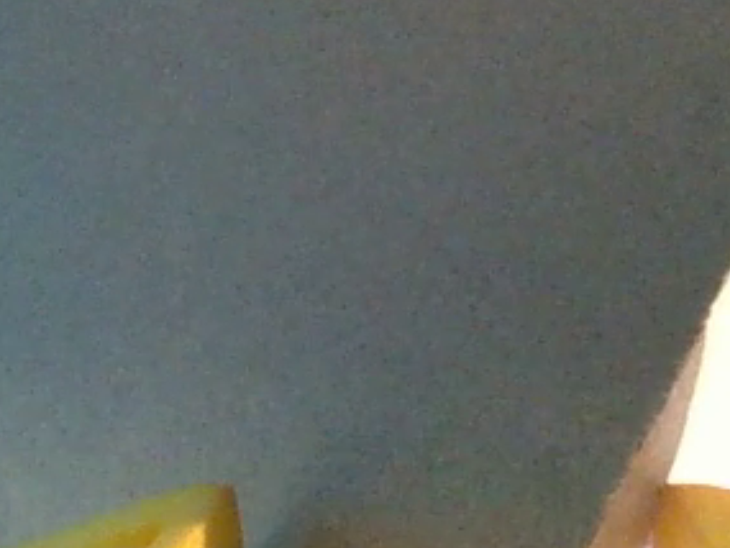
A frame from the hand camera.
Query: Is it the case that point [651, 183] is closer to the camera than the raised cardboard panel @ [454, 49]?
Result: yes
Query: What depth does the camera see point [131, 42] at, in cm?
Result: 15.3
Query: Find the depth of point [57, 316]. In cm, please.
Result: 14.1
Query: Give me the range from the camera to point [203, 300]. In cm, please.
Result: 12.2
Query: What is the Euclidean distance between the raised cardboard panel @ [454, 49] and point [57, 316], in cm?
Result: 6.7
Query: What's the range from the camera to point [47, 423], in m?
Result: 0.133
